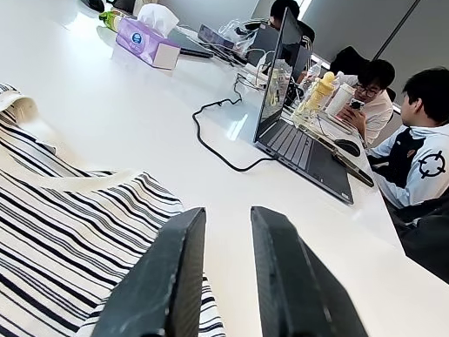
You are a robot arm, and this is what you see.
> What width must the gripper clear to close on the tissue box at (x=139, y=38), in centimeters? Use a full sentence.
Side to side, the width of the tissue box at (x=139, y=38) is about 7.0 centimeters.
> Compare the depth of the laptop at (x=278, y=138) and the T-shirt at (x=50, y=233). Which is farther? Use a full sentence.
In terms of distance to the camera, between the laptop at (x=278, y=138) and the T-shirt at (x=50, y=233) the larger belongs to the laptop.
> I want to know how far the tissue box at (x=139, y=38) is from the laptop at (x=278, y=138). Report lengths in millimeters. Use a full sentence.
Taking depth into account, the tissue box at (x=139, y=38) and the laptop at (x=278, y=138) are 406 millimeters apart.
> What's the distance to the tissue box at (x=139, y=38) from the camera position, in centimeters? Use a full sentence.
Along the camera's viewing axis, the tissue box at (x=139, y=38) is 62.4 centimeters out.
